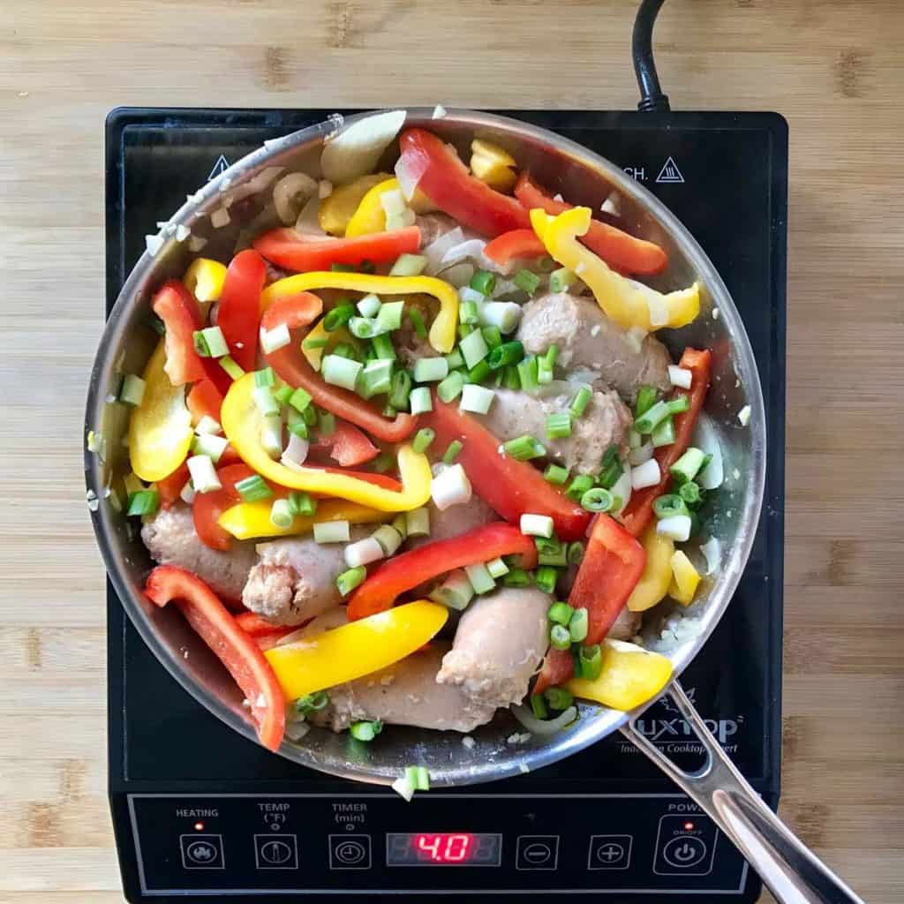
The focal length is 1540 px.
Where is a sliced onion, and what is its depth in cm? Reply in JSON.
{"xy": [544, 722], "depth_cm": 63.8}
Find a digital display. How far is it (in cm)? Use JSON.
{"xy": [443, 849], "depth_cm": 68.0}
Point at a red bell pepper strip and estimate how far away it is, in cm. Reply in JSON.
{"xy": [438, 564], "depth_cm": 62.1}
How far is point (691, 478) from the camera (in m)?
0.640
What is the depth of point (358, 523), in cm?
62.9
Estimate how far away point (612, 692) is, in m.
0.615
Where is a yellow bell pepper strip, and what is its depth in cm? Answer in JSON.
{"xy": [318, 478], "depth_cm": 61.3}
